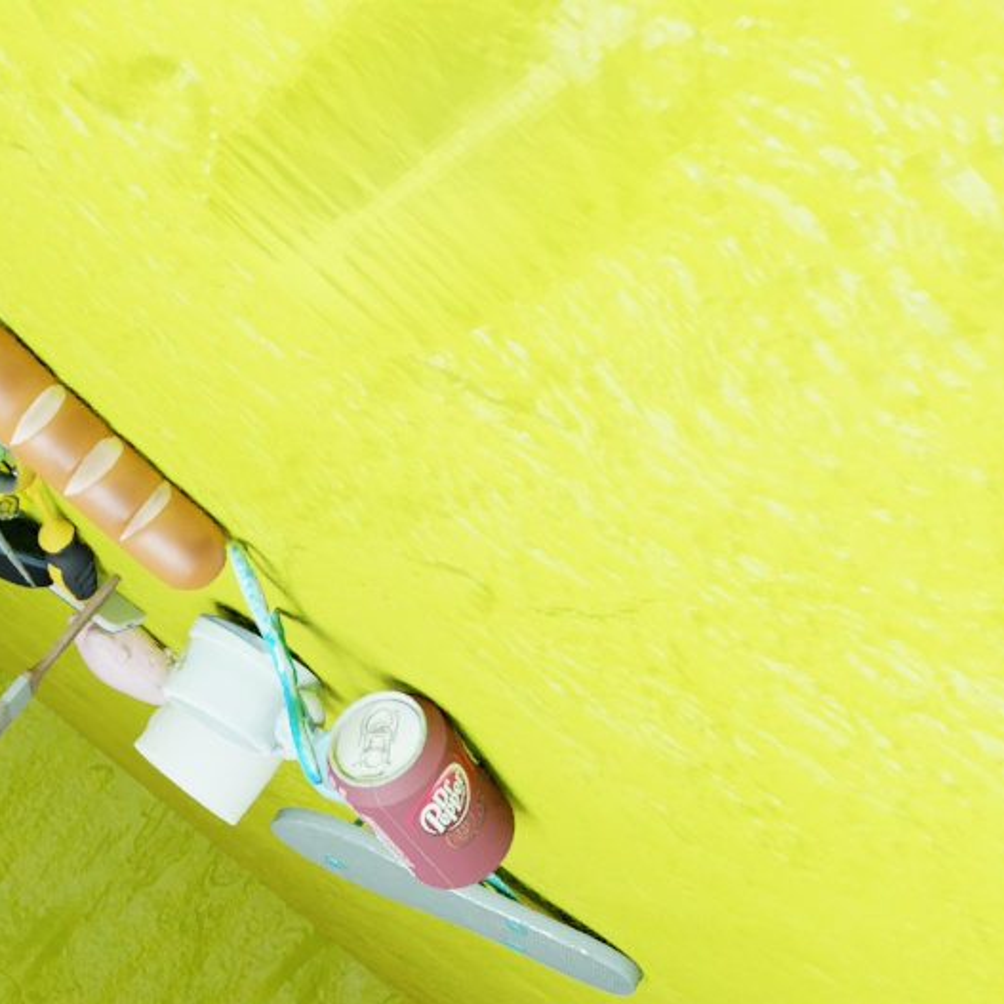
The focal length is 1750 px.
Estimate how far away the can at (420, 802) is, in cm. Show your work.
Endpoints: (353, 702), (484, 879)
Physical size ≈ 11.0 cm
Size in the image = √((484 − 353)² + (879 − 702)²) = 220 px
Distance = focal length × physical size / size in the image = 1750 × 11.0 / 220 = 87.5 cm
